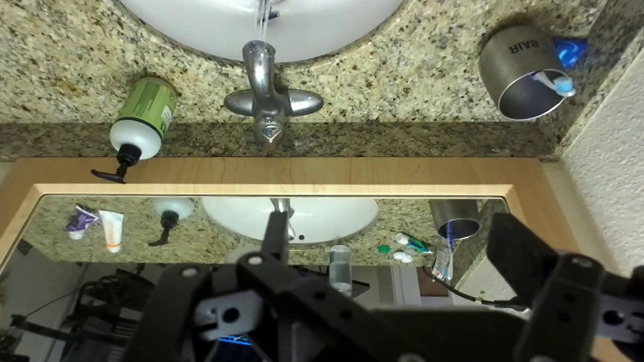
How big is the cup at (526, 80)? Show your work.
Real span: about 12.3 cm
Opposite edges: (502, 28), (543, 115)
Apparent span = sqrt((543 - 502)^2 + (115 - 28)^2) = 96 px
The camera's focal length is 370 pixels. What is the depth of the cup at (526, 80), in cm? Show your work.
Depth = focal length * real span / apparent span = 370 * 12.3 / 96 = 47.4 cm
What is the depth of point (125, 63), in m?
0.561
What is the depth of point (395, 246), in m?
0.974
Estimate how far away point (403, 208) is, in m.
0.836
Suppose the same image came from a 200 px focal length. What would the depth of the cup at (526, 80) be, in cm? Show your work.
Depth = focal length * real span / apparent span = 200 * 12.3 / 96 = 25.6 cm
